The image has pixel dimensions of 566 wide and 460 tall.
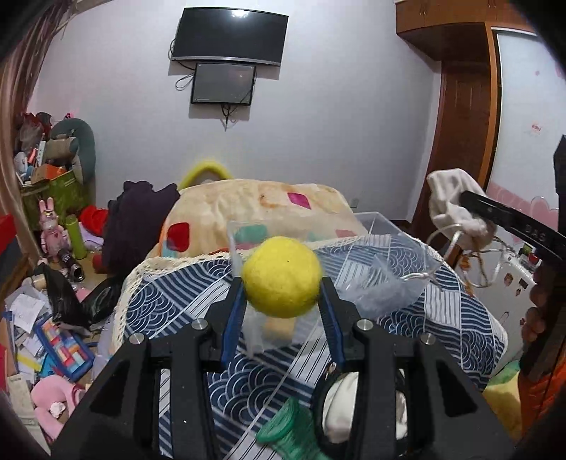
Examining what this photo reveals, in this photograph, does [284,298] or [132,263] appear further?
[132,263]

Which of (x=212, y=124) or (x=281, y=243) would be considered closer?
(x=281, y=243)

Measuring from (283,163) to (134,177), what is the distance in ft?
3.715

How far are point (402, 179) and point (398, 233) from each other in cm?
211.6

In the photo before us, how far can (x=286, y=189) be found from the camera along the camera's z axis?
2.872 feet

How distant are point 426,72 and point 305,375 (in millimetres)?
2719

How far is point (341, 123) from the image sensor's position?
61.69 inches

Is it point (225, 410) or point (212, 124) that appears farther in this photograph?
point (212, 124)

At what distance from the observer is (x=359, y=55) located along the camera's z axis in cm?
129.3

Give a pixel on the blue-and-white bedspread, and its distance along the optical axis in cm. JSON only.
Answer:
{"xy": [184, 308], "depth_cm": 24.6}

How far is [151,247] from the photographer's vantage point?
1.845 feet

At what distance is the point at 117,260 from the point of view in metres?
0.504

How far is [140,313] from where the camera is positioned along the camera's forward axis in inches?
8.91

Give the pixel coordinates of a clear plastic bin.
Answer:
[385, 248]

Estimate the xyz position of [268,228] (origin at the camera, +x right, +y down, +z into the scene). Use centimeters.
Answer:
(-2.1, -0.1, 31.2)

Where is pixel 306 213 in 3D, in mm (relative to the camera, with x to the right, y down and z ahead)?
(80, -53, 756)

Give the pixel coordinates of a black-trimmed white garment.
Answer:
(350, 407)

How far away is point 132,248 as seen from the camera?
1.724 feet

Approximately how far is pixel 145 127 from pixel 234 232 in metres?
1.412

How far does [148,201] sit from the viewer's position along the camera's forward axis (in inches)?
25.17

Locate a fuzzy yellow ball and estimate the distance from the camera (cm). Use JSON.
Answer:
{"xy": [282, 277], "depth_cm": 10.8}
